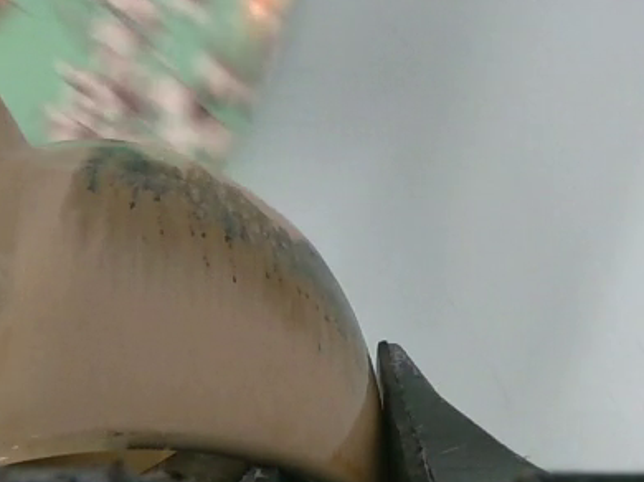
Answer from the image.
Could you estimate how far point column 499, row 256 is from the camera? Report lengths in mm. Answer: The camera is 333 mm from point column 499, row 256.
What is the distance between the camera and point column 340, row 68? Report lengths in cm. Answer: It's 36.1 cm away.
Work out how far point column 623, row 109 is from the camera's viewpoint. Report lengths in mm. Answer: Estimated at 315 mm.
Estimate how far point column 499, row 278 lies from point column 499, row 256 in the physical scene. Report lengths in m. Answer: The distance is about 0.011 m.
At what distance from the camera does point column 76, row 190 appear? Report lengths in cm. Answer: 9.4 cm or so.
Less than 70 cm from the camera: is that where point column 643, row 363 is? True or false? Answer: true
